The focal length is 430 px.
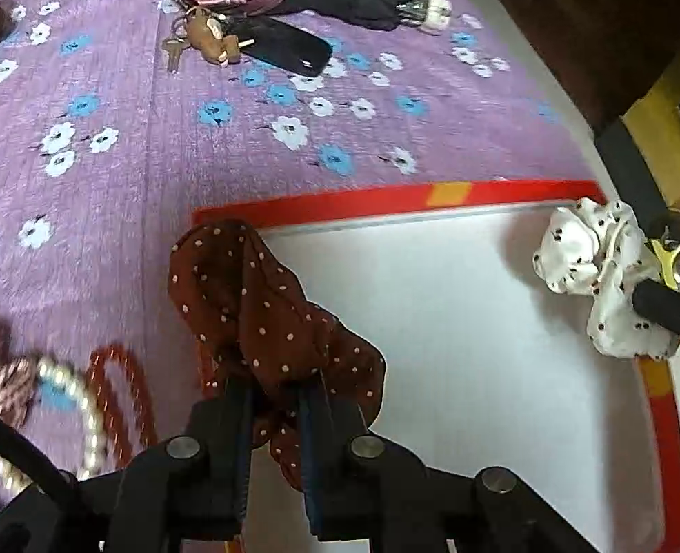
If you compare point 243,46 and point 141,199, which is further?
point 243,46

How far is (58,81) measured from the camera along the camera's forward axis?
0.24 metres

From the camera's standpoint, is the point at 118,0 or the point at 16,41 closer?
the point at 16,41

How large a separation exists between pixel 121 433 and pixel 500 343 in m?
0.20

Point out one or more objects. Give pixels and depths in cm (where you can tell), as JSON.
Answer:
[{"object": "red-rimmed white tray", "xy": [445, 193], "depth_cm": 22.7}, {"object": "pearl strand", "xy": [93, 429]}, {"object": "black case", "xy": [287, 45], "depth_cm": 27.3}, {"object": "red bead bracelet", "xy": [118, 394]}, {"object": "purple flowered tablecloth", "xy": [142, 138], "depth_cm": 23.1}, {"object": "small brown toy keychain", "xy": [211, 38], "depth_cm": 26.1}]

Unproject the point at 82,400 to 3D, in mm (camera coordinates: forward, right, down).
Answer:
(161, -114, 59)

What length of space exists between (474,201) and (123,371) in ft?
0.69

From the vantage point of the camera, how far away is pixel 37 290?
0.18 metres

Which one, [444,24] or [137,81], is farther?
[444,24]

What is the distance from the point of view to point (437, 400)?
0.20 m

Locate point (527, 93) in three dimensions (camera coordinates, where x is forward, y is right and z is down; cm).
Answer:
(34.0, 17.9, -16.3)

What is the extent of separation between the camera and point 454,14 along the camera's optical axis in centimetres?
37.7

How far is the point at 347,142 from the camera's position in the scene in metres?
0.27

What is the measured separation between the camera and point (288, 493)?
16.9 cm

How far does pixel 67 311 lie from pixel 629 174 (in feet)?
6.33

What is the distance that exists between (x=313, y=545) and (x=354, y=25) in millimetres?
381

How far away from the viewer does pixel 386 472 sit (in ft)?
0.23

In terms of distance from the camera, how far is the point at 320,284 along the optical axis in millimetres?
214
